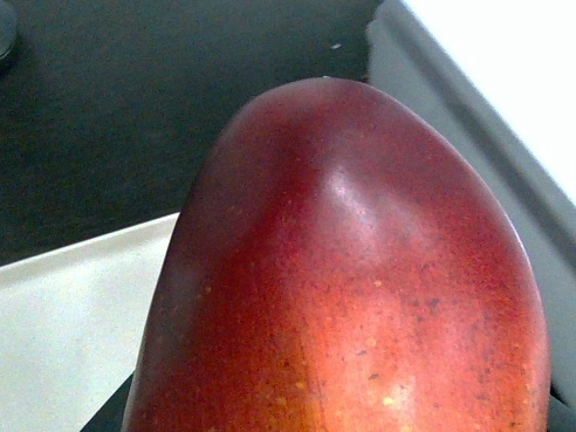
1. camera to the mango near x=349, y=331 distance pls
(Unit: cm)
5.8 centimetres, roughly.
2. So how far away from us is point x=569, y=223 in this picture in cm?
Roughly 14.5 centimetres.
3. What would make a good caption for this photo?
A close-up of a deep red, speckled fruit-like object in front of a pale panel and a dark surface.
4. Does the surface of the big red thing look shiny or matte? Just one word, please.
Shiny
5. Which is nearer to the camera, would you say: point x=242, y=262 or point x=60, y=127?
Point x=242, y=262 is closer to the camera.
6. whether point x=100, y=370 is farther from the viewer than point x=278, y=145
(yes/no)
Yes.
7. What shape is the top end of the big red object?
Rounded, like a smooth dome
